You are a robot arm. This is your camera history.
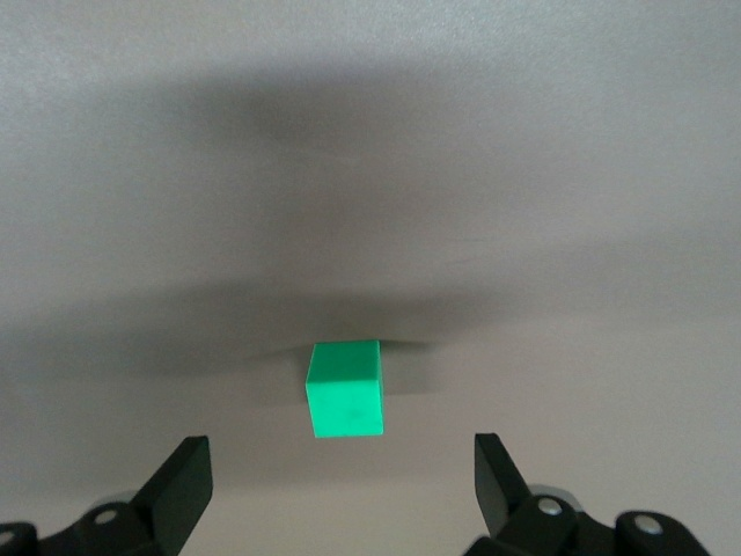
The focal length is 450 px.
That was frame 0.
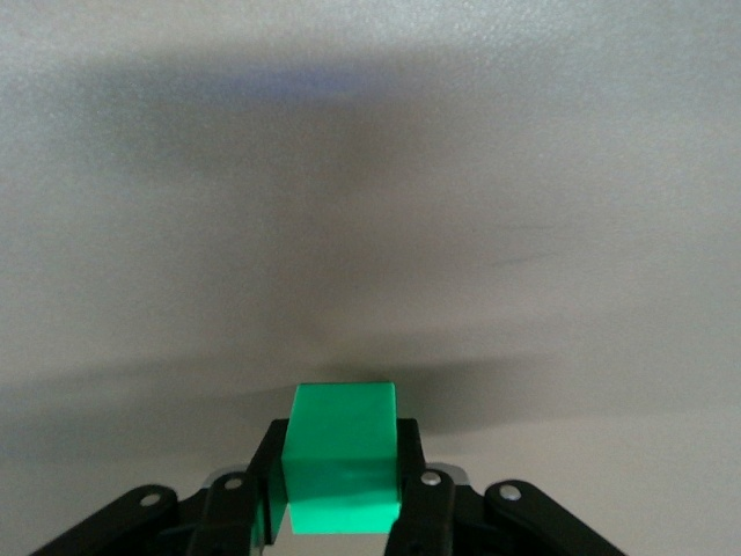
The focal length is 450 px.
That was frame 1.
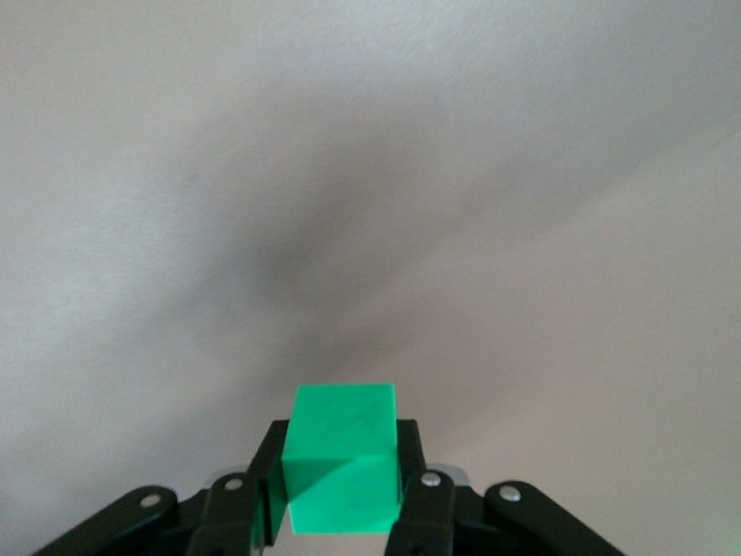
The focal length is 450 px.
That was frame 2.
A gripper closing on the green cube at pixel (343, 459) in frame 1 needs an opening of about 0.03 metres.
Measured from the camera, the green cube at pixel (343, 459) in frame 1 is 0.13 metres away.
